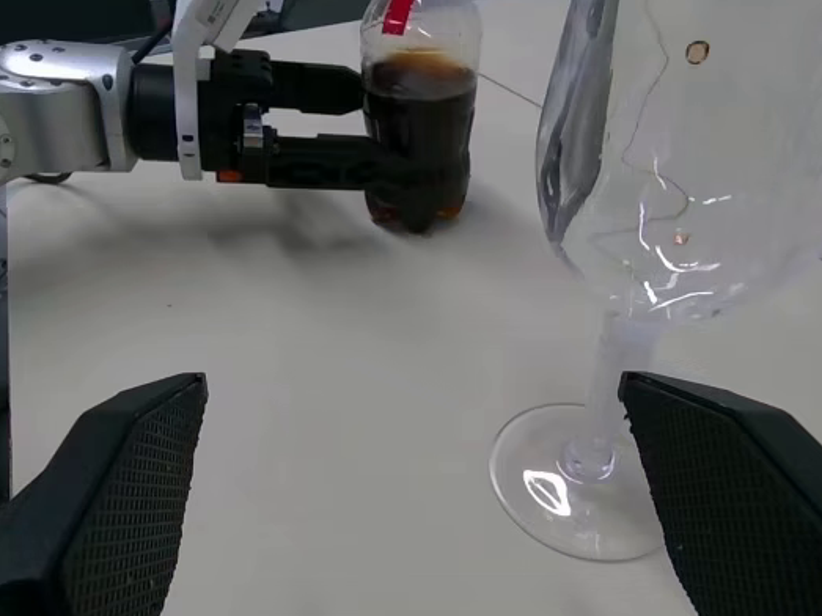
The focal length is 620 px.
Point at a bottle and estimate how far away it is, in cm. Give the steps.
Pixel: (418, 35)
Edges: (365, 94), (475, 94)
Size in the image = 475 − 365 = 110 px
Actual size ≈ 5.9 cm
Depth = focal length × actual size / size in the image = 620 × 5.9 / 110 = 33.3 cm
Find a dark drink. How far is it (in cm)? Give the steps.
Pixel: (418, 93)
Edges: (419, 51), (419, 231)
Size in the image = 231 − 51 = 180 px
Actual size ≈ 9.9 cm
Depth = focal length × actual size / size in the image = 620 × 9.9 / 180 = 34.1 cm
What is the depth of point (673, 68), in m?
0.12
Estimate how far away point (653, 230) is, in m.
0.14
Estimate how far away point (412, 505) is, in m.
0.23
